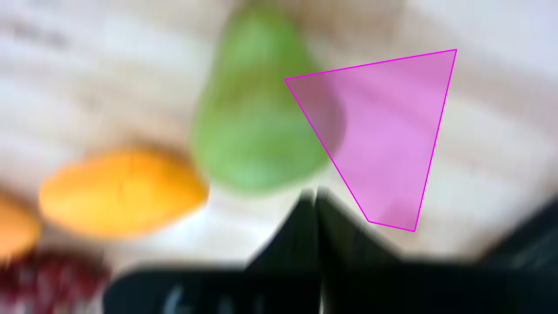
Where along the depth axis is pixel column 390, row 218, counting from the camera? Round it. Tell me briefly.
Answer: 0.23 m or so.
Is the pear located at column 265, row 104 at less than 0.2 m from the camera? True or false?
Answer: True.
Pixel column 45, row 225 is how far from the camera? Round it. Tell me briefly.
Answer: 0.25 m or so.
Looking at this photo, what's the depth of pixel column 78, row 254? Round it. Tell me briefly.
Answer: Roughly 0.27 m from the viewpoint.
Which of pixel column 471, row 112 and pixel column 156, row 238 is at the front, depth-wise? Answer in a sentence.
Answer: Pixel column 471, row 112 is closest.
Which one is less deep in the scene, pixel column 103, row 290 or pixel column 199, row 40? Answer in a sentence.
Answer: That would be pixel column 103, row 290.
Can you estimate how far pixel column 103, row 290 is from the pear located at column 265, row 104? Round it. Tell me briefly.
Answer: Around 0.09 m, point to point.
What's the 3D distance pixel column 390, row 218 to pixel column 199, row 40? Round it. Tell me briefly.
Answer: About 0.19 m apart.
